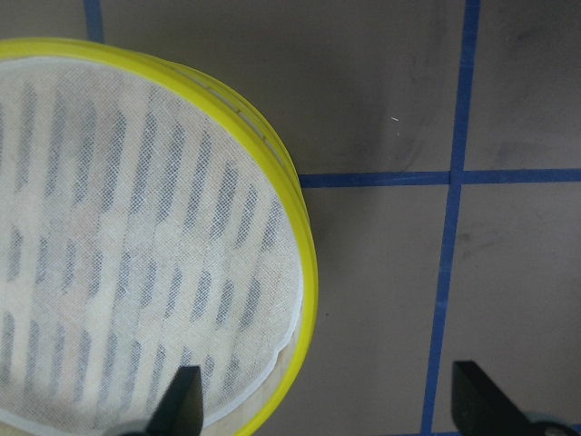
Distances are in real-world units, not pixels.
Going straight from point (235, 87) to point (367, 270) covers 16.5 centimeters.
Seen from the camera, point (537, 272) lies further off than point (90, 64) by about 15.6 centimeters.
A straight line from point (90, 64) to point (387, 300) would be 25.9 centimeters long.
